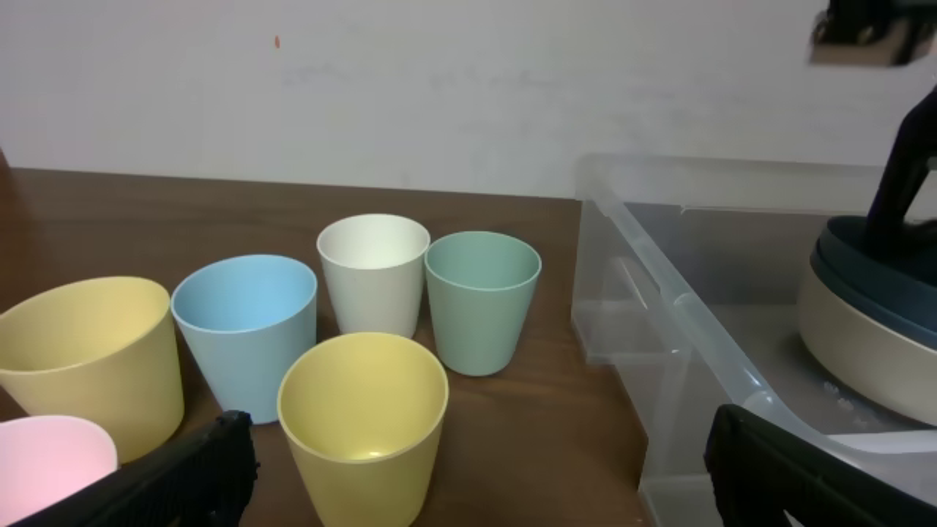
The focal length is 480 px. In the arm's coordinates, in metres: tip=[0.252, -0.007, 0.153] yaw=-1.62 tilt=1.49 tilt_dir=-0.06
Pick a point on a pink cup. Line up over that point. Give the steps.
Pink cup: at (56, 447)
Spot straight below the gripper: below the image
Error right in the image: about -0.159 m
Error up in the image: about 0.060 m
Image right, in the arm's axes = (cos(yaw), sin(yaw)) = (cos(-1.62), sin(-1.62)) = (-0.049, -0.999)
Image up, in the arm's axes = (-sin(yaw), cos(yaw)) = (0.999, -0.049)
Move = error right * image right + error up * image up = -0.159 * (-0.049, -0.999) + 0.060 * (0.999, -0.049) = (0.068, 0.156) m
New position = tip + move = (0.252, -0.007) + (0.068, 0.156) = (0.320, 0.149) m
Distance to move = sqrt(0.068^2 + 0.156^2) = 0.170 m
Already lined up (within 0.02 m)? 0.170 >= 0.02, so no
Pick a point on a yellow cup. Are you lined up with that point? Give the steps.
Yellow cup: at (362, 400)
Spot straight below the gripper: below the image
Error right in the image: about -0.048 m
Error up in the image: about 0.119 m
Image right, in the arm's axes = (cos(yaw), sin(yaw)) = (cos(-1.62), sin(-1.62)) = (-0.049, -0.999)
Image up, in the arm's axes = (-sin(yaw), cos(yaw)) = (0.999, -0.049)
Move = error right * image right + error up * image up = -0.048 * (-0.049, -0.999) + 0.119 * (0.999, -0.049) = (0.121, 0.042) m
New position = tip + move = (0.252, -0.007) + (0.121, 0.042) = (0.373, 0.035) m
Distance to move = sqrt(0.121^2 + 0.042^2) = 0.128 m
Lined up (within 0.02 m)? 0.128 >= 0.02, so no
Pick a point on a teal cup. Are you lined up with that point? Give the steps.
Teal cup: at (483, 264)
Spot straight below the gripper: below the image
Error right in the image: about 0.019 m
Error up in the image: about 0.238 m
Image right, in the arm's axes = (cos(yaw), sin(yaw)) = (cos(-1.62), sin(-1.62)) = (-0.049, -0.999)
Image up, in the arm's axes = (-sin(yaw), cos(yaw)) = (0.999, -0.049)
Move = error right * image right + error up * image up = 0.019 * (-0.049, -0.999) + 0.238 * (0.999, -0.049) = (0.237, -0.031) m
New position = tip + move = (0.252, -0.007) + (0.237, -0.031) = (0.489, -0.038) m
Distance to move = sqrt(0.237^2 + (-0.031)^2) = 0.239 m
Lined up (within 0.02 m)? 0.239 >= 0.02, so no
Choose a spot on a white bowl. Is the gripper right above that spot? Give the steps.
White bowl: at (886, 365)
Spot straight below the gripper: below the image
Error right in the image: about 0.258 m
Error up in the image: about 0.146 m
Image right, in the arm's axes = (cos(yaw), sin(yaw)) = (cos(-1.62), sin(-1.62)) = (-0.049, -0.999)
Image up, in the arm's axes = (-sin(yaw), cos(yaw)) = (0.999, -0.049)
Move = error right * image right + error up * image up = 0.258 * (-0.049, -0.999) + 0.146 * (0.999, -0.049) = (0.133, -0.265) m
New position = tip + move = (0.252, -0.007) + (0.133, -0.265) = (0.385, -0.272) m
Distance to move = sqrt(0.133^2 + (-0.265)^2) = 0.297 m
Lined up (within 0.02 m)? 0.297 >= 0.02, so no
